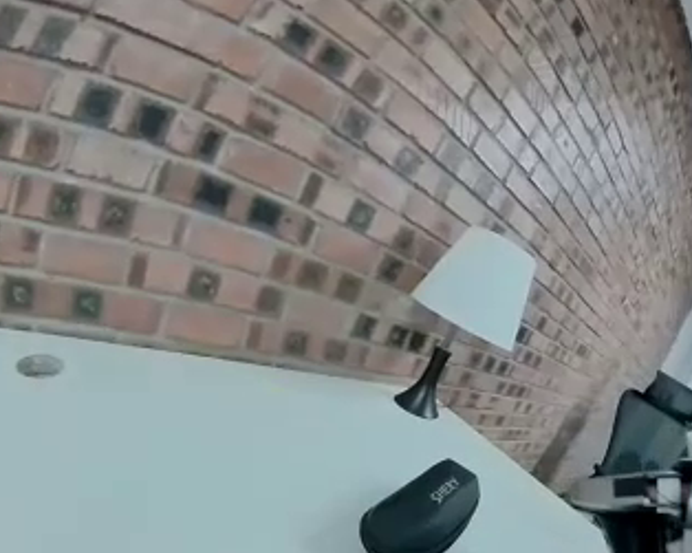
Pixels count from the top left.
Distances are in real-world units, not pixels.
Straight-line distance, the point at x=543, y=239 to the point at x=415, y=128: forty-seven centimetres.
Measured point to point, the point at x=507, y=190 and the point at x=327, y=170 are forty-one centimetres apart.
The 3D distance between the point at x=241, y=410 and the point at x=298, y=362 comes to twenty centimetres.
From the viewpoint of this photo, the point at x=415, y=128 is sixty centimetres away.
